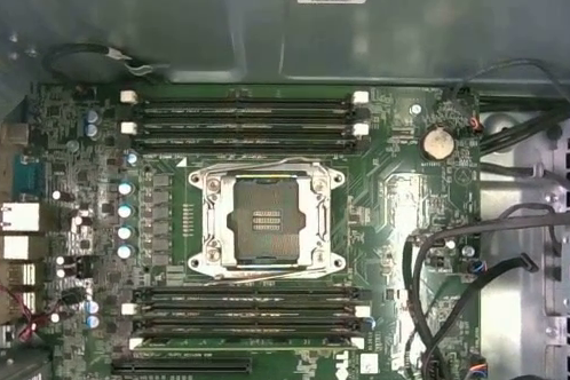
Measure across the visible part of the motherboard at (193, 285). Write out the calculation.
Actual span ~ 25.6 cm
Edges: (10, 285), (403, 285)
Span in the image = 403 - 10 = 393 px
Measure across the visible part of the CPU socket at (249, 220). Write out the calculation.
Actual span ~ 8.5 cm
Edges: (202, 221), (330, 220)
Span in the image = sqrt((330 - 202)**2 + (221 - 220)**2) = 128 px
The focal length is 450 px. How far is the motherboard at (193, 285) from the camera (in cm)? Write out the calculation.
Depth = focal length * actual span / span in the image = 450 * 25.6 / 393 = 29.3 cm
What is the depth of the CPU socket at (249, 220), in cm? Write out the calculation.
Depth = focal length * actual span / span in the image = 450 * 8.5 / 128 = 29.9 cm
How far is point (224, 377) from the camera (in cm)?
30.3
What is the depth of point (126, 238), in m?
0.303
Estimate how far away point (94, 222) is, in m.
0.304
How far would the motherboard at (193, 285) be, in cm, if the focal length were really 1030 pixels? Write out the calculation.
Depth = focal length * actual span / span in the image = 1030 * 25.6 / 393 = 67.1 cm
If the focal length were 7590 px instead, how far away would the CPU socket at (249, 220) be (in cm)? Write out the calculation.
Depth = focal length * actual span / span in the image = 7590 * 8.5 / 128 = 504.0 cm
